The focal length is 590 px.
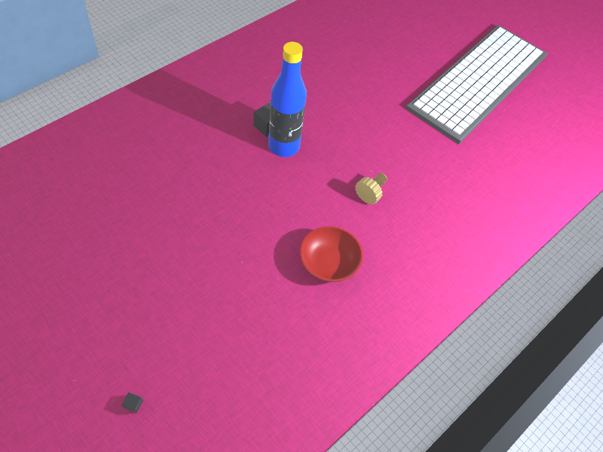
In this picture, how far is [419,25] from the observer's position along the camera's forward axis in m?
1.336

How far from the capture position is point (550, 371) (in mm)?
729

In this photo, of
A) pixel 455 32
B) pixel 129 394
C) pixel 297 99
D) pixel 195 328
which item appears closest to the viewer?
pixel 129 394

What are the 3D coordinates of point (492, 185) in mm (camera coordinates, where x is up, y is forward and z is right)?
(75, 1106, 357)

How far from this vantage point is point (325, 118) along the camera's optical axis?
116.1 centimetres

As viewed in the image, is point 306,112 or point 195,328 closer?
point 195,328

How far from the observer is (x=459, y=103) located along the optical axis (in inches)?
46.87

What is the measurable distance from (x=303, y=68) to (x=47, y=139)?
0.519 meters

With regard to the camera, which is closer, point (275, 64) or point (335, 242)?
point (335, 242)

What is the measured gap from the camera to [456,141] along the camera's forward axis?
115.1 centimetres

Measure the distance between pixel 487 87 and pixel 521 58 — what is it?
13.3 centimetres

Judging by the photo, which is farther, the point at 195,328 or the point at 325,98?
the point at 325,98

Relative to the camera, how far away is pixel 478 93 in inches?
47.70

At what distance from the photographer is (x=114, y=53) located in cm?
244.9

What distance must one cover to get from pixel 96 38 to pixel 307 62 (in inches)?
62.44

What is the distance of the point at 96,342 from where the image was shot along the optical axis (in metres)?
0.881

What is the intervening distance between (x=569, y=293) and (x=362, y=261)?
1.348 metres

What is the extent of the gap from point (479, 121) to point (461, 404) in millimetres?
970

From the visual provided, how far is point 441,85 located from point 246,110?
15.92 inches

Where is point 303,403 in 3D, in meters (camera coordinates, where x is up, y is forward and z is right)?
(-0.258, 0.859, 0.003)

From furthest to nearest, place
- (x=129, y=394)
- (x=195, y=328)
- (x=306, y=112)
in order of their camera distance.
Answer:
(x=306, y=112)
(x=195, y=328)
(x=129, y=394)

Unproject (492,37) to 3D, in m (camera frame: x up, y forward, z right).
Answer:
(0.418, 1.310, 0.423)

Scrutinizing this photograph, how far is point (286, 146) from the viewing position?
1075 mm
